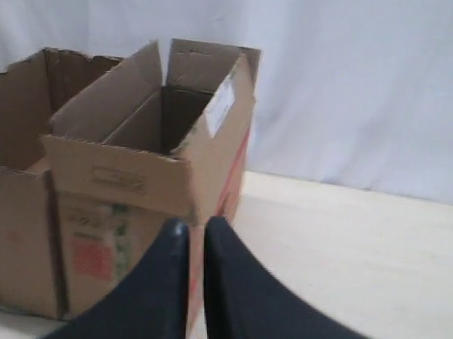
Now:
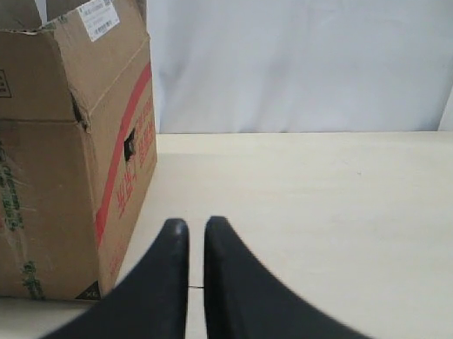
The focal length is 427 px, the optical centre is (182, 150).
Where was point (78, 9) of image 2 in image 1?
[205, 111]
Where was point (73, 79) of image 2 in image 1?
[196, 187]
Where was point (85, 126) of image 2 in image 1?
[195, 224]
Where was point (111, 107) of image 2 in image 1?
[217, 190]
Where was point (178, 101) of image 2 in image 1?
[267, 144]
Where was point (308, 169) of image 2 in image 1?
[386, 241]
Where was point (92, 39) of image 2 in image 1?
[212, 135]
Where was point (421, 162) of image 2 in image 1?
out of view
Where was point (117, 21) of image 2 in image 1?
[233, 100]
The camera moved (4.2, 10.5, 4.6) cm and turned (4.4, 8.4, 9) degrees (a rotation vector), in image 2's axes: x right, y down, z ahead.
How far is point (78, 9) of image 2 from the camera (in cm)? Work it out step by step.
Same point in image 1: (205, 111)
Lens distortion: small
Corrected for the turn = (205, 111) rotated by (-4.4, -8.4, -9) degrees = (139, 146)
Shift in y = 146 − 9 = 137 px
Pixels from centre = 146 − 150 = -4 px
Depth = (focal length × move down − pixels from centre × move ahead) ÷ shift = (427 × 10.5 − (-4) × 4.6) ÷ 137 = (4483.5 − (-18.4)) ÷ 137 = 4501.9 ÷ 137 = 32.9 cm
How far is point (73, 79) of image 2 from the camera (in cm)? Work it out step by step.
Same point in image 1: (196, 187)
Lens distortion: small
Corrected for the turn = (196, 187) rotated by (-4.4, -8.4, -9) degrees = (142, 223)
Shift in y = 223 − 79 = 144 px
Pixels from centre = 223 − 150 = 73 px
Depth = (focal length × move down − pixels from centre × move ahead) ÷ shift = (427 × 10.5 − 73 × 4.6) ÷ 144 = (4483.5 − 335.8) ÷ 144 = 4147.7 ÷ 144 = 28.8 cm
